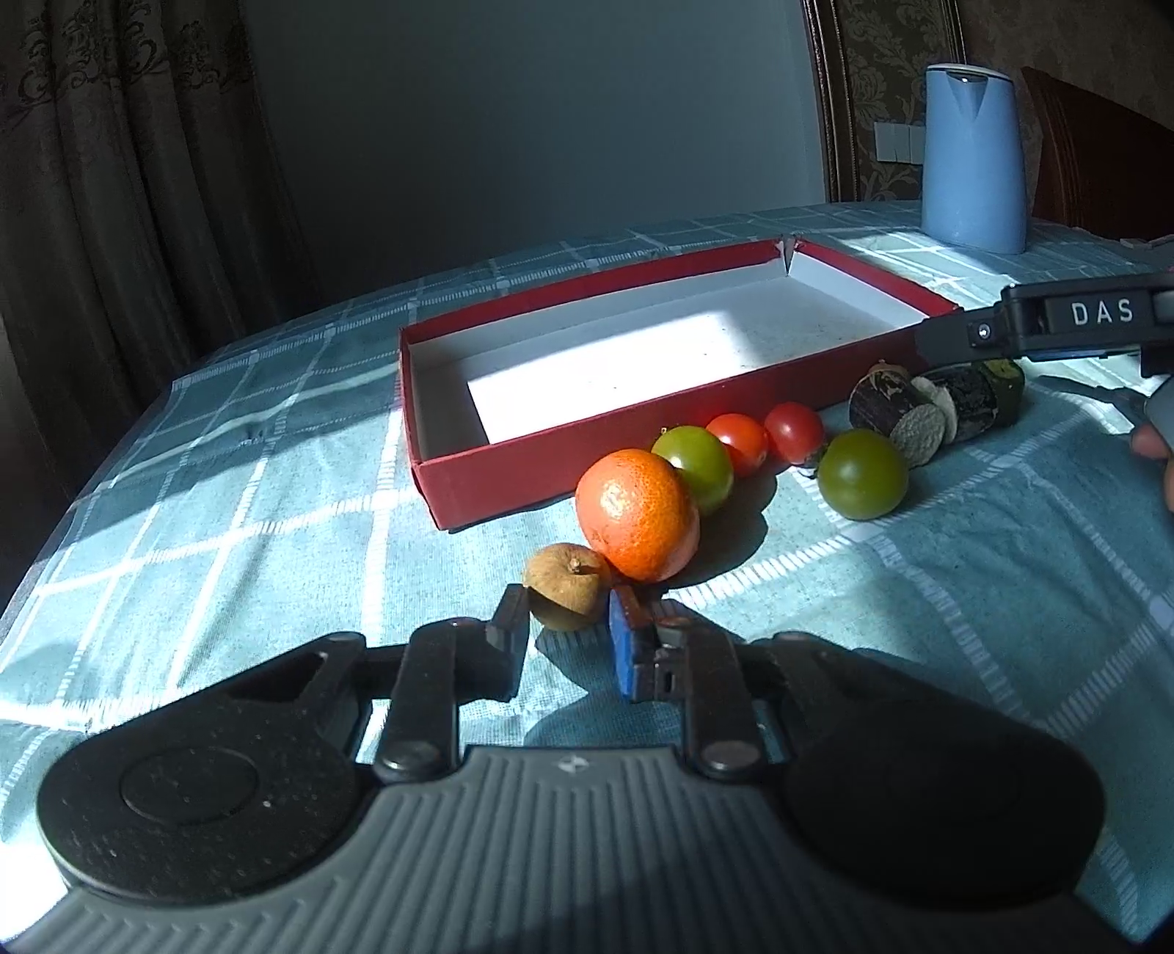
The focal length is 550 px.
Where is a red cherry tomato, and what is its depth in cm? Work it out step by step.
Location: (743, 439)
Opposite edges: (725, 414), (759, 466)
Apparent size = sqrt((759 - 725)^2 + (466 - 414)^2) = 62 px
Physical size ≈ 2.6 cm
Depth = focal length * physical size / apparent size = 550 * 2.6 / 62 = 23.1 cm
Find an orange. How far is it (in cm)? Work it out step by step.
Location: (637, 514)
Opposite edges: (606, 455), (669, 576)
Apparent size = sqrt((669 - 606)^2 + (576 - 455)^2) = 136 px
Physical size ≈ 4.4 cm
Depth = focal length * physical size / apparent size = 550 * 4.4 / 136 = 17.8 cm
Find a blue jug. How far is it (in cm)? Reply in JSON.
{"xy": [972, 177], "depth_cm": 43.9}
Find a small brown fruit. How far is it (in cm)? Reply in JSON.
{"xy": [569, 577], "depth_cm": 14.8}
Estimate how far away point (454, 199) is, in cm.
112.0
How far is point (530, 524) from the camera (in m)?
0.219
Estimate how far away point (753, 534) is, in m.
0.192
